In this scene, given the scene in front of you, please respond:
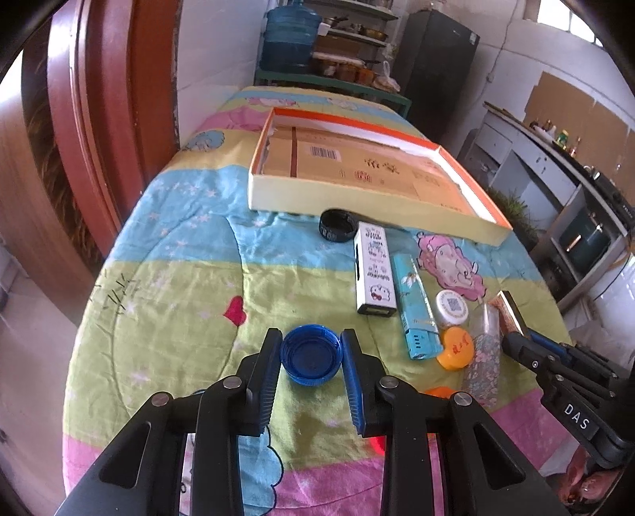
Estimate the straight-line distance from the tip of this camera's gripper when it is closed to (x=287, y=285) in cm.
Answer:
3.9

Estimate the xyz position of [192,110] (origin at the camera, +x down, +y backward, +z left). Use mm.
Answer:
(-237, -271, 177)

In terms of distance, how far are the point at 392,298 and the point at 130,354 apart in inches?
6.43

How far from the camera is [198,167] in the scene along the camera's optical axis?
22.3cm

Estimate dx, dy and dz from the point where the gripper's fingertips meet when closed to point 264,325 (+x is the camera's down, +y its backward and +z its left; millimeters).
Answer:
(-5, -4, 27)

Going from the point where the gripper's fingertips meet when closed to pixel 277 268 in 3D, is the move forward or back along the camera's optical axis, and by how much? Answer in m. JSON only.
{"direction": "forward", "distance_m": 0.030}

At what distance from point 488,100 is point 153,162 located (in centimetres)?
254.5

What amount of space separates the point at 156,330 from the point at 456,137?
267.5 centimetres

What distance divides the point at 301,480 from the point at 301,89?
2.810 feet

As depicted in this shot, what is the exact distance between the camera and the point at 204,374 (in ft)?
0.359

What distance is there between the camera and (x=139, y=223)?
162mm

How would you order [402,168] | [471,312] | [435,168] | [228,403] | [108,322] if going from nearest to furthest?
[228,403] < [108,322] < [471,312] < [402,168] < [435,168]

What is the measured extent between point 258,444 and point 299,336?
0.196 feet

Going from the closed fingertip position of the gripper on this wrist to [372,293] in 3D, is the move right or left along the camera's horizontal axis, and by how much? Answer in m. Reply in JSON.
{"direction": "right", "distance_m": 0.038}

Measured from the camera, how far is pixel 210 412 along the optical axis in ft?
0.198

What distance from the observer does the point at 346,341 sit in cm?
10.7

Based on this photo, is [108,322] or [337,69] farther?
[337,69]

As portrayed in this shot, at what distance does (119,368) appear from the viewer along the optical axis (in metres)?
0.096

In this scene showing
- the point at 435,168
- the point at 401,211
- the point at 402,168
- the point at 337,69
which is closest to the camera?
the point at 401,211

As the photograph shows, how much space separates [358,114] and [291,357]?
57.6cm

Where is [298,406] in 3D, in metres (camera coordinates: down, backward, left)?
(0.067, -0.110, 0.007)

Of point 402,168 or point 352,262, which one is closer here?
point 352,262

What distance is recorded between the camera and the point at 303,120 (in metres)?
0.322

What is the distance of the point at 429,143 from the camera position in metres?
0.352

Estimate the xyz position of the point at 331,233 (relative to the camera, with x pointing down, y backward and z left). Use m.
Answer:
(-0.028, -0.181, -0.014)

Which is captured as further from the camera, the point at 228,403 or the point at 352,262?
the point at 352,262

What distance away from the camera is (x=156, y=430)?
5.0cm
